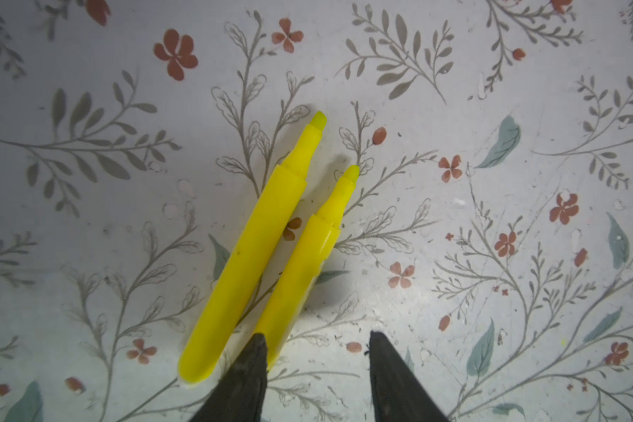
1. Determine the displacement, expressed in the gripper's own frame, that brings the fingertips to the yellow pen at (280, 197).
2 cm to the left, then 5 cm up, then 2 cm forward.
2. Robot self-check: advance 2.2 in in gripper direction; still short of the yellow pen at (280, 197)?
No.
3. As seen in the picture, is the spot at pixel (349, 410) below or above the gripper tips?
Below.
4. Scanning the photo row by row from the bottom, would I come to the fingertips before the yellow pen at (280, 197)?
Yes.
